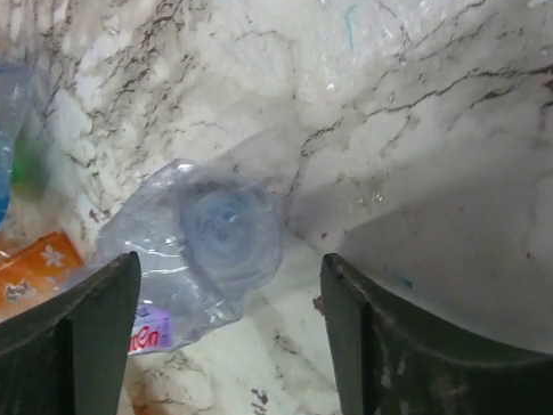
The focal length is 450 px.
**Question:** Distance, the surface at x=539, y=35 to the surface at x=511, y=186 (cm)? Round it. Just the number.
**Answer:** 3

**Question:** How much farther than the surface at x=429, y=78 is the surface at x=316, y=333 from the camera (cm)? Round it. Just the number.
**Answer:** 6

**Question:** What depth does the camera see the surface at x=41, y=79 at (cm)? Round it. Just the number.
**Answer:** 23

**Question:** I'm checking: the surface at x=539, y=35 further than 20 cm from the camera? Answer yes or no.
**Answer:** no

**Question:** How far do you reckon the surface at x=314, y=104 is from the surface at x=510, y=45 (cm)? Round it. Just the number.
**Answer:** 5

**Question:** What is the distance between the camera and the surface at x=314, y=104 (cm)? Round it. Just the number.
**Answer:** 14

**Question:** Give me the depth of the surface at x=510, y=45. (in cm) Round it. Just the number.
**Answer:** 10

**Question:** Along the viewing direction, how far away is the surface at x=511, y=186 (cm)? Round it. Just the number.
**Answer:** 11

